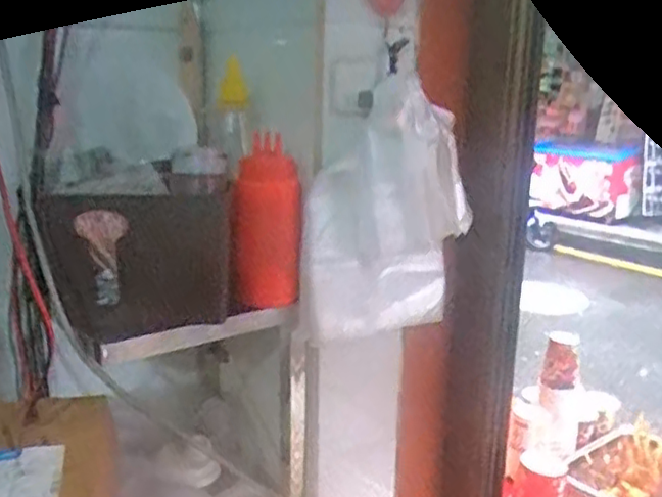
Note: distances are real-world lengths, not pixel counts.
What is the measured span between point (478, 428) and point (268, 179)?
453mm

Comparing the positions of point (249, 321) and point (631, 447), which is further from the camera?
point (631, 447)

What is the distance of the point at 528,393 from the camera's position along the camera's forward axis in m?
1.463

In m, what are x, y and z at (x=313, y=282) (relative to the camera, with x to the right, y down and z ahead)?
(-0.019, 0.036, 0.704)

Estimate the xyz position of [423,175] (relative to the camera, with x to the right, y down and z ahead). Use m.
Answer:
(0.097, -0.076, 0.695)

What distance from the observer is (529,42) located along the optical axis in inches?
28.95

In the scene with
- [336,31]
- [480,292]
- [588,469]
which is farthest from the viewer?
[588,469]

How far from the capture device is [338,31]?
68.0 cm

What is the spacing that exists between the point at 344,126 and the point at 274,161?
0.083 m

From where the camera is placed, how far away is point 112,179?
2.193 ft

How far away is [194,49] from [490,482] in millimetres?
673

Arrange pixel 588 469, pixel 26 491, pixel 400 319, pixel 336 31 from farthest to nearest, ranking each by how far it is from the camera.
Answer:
pixel 588 469 > pixel 400 319 > pixel 336 31 > pixel 26 491

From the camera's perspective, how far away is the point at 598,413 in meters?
1.441

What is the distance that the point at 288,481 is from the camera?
76.2 centimetres

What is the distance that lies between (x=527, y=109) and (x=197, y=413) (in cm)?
55.5

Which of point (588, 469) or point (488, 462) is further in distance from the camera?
point (588, 469)

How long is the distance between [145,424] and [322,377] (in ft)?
0.848

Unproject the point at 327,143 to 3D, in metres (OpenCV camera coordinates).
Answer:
(-0.004, -0.109, 0.694)

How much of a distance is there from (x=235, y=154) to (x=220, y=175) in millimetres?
38

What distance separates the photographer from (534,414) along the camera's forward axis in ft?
4.451

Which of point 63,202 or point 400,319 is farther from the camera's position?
point 400,319

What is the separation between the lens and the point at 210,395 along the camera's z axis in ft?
2.890

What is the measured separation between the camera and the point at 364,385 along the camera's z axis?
2.572 ft
